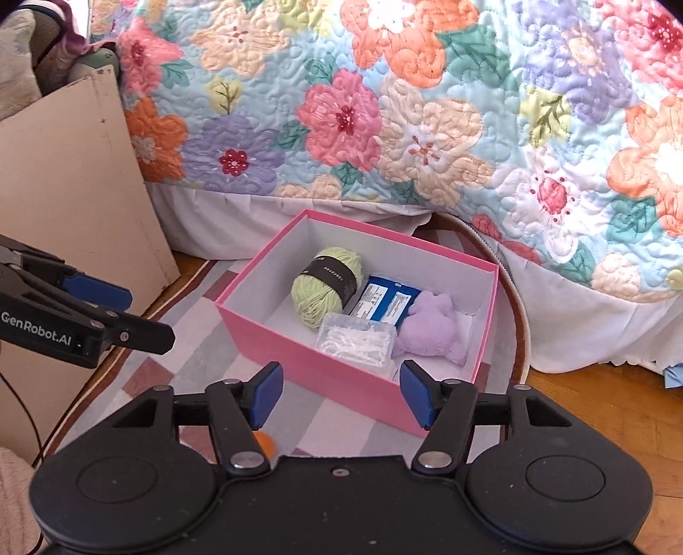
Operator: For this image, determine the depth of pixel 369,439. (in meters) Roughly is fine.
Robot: Somewhere near 0.34 meters.
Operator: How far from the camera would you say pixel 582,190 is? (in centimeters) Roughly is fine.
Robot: It's 26 centimeters away.
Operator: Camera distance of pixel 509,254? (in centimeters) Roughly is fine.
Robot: I'd say 36 centimeters.
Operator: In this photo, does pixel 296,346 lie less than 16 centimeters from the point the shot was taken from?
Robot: no
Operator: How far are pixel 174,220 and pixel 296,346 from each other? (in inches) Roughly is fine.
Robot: Approximately 15 inches.
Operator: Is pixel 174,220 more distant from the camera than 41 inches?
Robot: no
